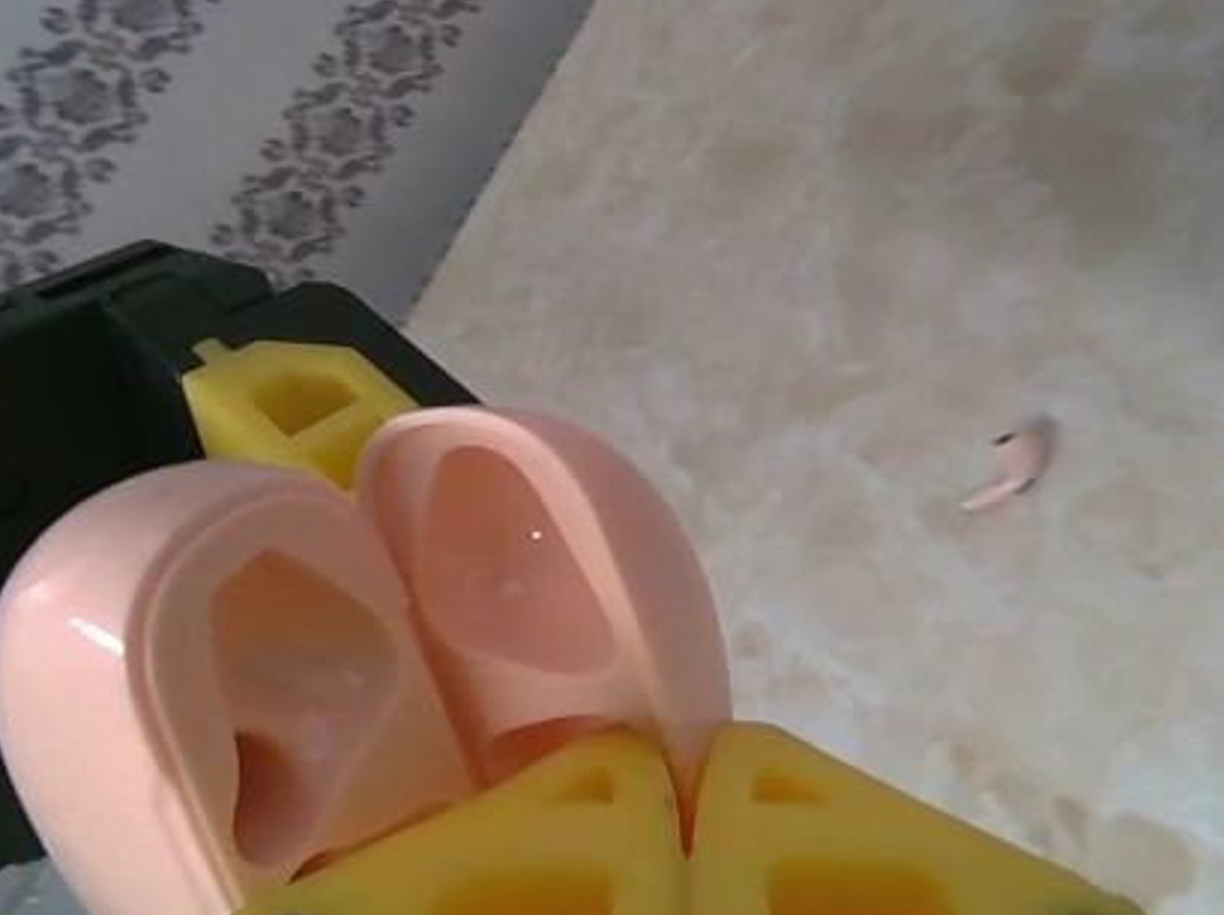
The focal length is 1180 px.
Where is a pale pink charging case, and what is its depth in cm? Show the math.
Location: (255, 671)
Opposite edges: (13, 780), (686, 539)
Size in pixels = sqrt((686 - 13)^2 + (780 - 539)^2) = 715 px
Physical size ≈ 4.9 cm
Distance = focal length * physical size / size in pixels = 1180 * 4.9 / 715 = 8.1 cm
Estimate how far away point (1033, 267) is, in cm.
40.1
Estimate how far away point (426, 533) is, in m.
0.084
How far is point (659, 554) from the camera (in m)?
0.082
